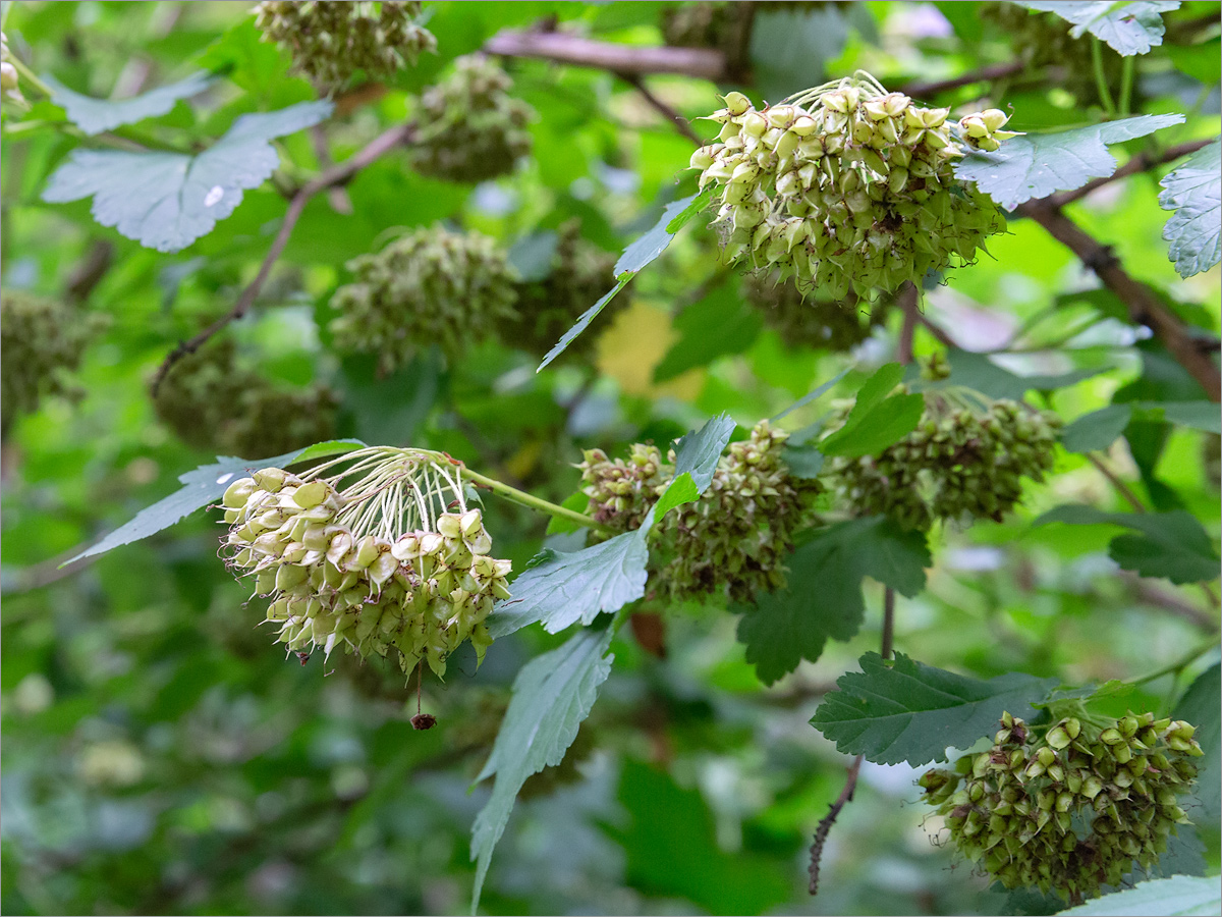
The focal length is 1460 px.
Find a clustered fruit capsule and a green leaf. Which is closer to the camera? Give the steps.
Clustered fruit capsule: pixel (848, 187), depth ≈ 20.6 cm
Green leaf: pixel (204, 493), depth ≈ 23.7 cm
Depths: 20.6 < 23.7
Answer: clustered fruit capsule
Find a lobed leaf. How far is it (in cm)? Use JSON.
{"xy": [177, 179], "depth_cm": 27.9}
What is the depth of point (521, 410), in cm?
37.3
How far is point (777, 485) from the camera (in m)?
0.24
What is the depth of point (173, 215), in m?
0.27
